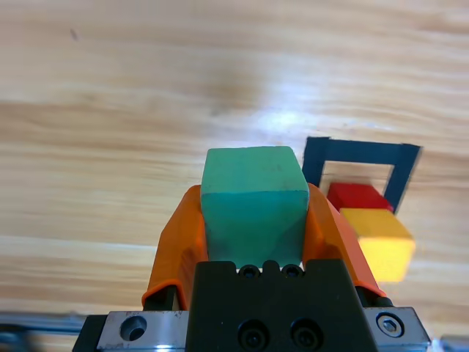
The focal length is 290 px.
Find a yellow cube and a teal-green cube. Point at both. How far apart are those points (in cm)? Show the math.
Yellow cube: pixel (386, 242), depth ≈ 19.7 cm
Teal-green cube: pixel (254, 192), depth ≈ 10.7 cm
Offset in the image plane ≈ 10.5 cm
Depth offset = 19.7 − 10.7 = 9.0 cm
Distance = √(offset in the image plane² + depth offset²) = √(10.5² + 9.0²) = 13.8 cm
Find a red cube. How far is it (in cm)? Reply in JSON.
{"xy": [359, 196], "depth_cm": 24.5}
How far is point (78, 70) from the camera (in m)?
0.223
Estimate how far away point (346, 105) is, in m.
0.235
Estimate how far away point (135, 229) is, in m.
0.289
